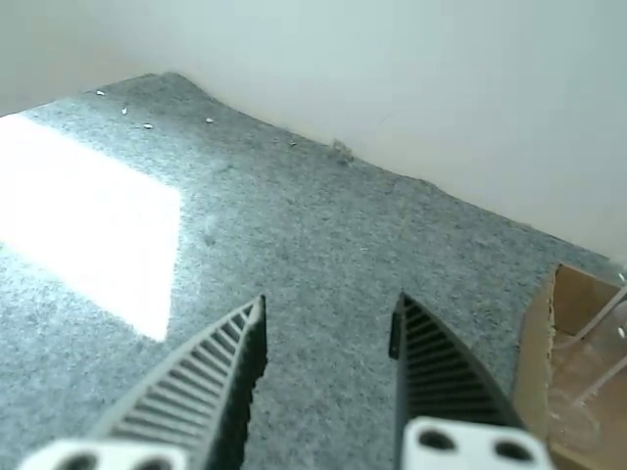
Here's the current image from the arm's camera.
Identify whichever of the surface at (194, 114) and the surface at (249, 292) lies farther from the camera.
surface at (194, 114)
What's the camera depth reading for the surface at (263, 144) in m? Leave out the unit.
0.504
Between the surface at (265, 429) and the surface at (462, 250), what's closest to the camera?
surface at (265, 429)
please estimate depth for the surface at (24, 117)
(Unit: m) Leave out the unit.
0.460
Work out how far the surface at (336, 169) is from the camera's viewpoint. (Unit: m) Leave out the unit.
0.485
